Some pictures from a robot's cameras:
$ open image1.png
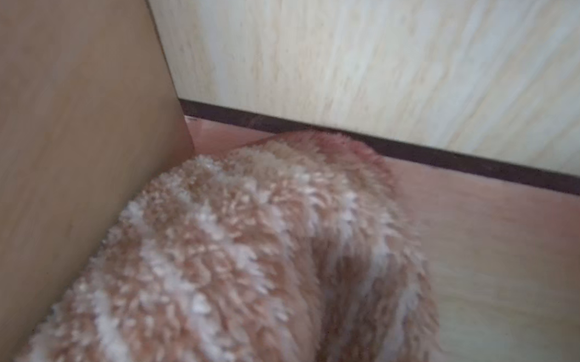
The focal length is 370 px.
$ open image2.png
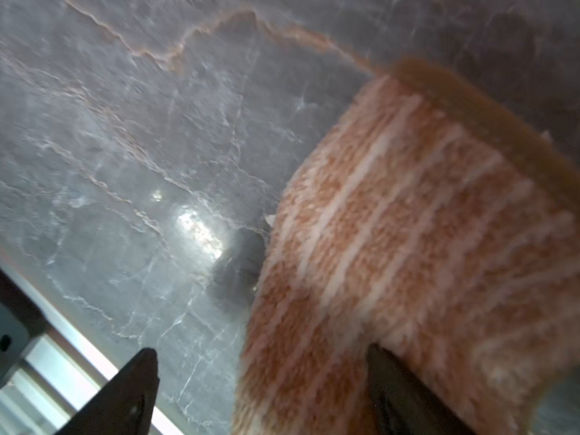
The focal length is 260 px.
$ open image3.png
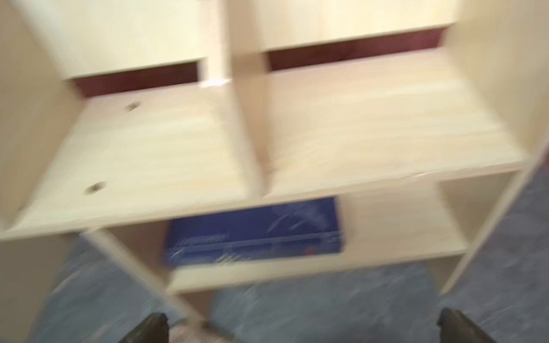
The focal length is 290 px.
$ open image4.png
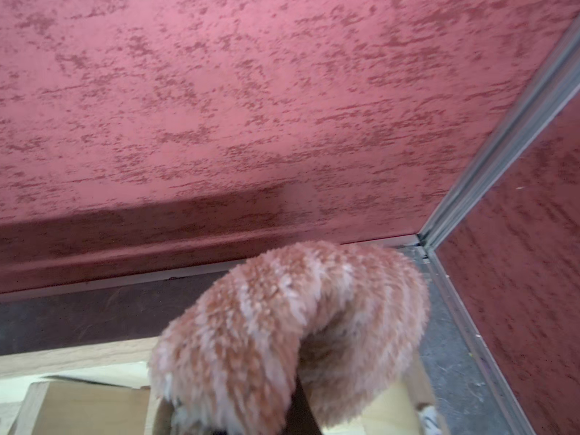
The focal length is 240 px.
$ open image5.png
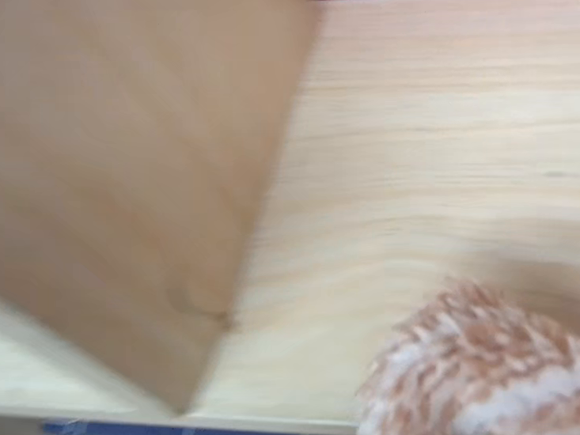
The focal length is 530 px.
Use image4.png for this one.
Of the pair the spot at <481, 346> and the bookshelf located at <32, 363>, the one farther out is the spot at <481, 346>.
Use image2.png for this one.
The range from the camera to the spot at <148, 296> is 13.2 centimeters.
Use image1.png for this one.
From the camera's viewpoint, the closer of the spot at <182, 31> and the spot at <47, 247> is the spot at <47, 247>.
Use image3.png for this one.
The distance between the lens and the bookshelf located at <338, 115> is 24.8 centimeters.
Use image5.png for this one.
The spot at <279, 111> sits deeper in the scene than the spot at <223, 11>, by 2.7 centimeters.
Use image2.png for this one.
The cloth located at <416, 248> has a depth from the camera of 9.4 centimeters.
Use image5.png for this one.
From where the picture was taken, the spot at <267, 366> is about 13.5 centimeters away.
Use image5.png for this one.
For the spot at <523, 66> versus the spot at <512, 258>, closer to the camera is the spot at <512, 258>.
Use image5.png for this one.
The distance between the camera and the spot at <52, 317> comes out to 10.8 centimeters.
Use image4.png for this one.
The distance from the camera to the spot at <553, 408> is 42.0 centimeters.
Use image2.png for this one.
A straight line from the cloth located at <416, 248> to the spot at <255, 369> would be 7.4 centimeters long.
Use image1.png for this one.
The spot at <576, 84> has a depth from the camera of 9.4 centimeters.
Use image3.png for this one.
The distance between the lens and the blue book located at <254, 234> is 29.8 centimeters.
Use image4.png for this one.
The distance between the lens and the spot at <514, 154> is 40.8 centimeters.
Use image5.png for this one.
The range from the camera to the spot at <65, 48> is 10.7 centimeters.
